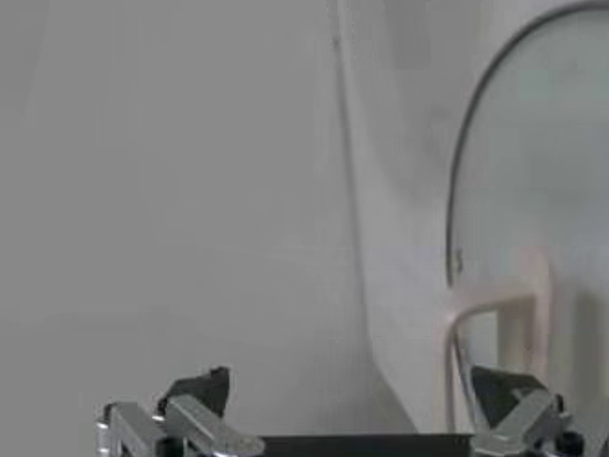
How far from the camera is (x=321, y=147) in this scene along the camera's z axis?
2.147 ft

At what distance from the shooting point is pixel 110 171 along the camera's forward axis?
2.059ft

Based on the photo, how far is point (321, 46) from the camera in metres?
0.63

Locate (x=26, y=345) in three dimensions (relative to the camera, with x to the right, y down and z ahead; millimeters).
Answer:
(-299, 127, 653)

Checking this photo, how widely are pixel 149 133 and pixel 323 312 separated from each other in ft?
0.90

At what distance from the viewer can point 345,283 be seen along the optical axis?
0.69 meters

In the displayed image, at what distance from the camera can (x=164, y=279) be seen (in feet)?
2.16

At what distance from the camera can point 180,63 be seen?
61.5 cm

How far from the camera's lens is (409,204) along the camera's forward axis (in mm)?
472

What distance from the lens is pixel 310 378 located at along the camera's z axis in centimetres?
70.9

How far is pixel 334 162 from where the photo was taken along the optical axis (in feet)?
2.17

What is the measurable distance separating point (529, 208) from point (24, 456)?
63.5 cm

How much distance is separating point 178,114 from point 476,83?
1.226 ft

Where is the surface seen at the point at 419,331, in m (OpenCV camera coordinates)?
(0.096, 0.085, 0.499)

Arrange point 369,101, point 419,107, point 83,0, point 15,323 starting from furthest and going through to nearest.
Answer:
point 15,323, point 83,0, point 369,101, point 419,107

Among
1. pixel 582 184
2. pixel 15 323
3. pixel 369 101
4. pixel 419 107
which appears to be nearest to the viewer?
pixel 582 184

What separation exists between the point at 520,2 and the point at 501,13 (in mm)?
18

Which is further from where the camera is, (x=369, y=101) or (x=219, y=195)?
(x=219, y=195)

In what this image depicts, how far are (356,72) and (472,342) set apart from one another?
0.974 ft

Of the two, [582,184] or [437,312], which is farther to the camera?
[437,312]

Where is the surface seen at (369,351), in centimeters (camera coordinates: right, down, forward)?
(7.8, 14.6, 71.2)

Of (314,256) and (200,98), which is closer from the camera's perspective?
(200,98)

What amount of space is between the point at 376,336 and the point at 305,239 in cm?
13.3
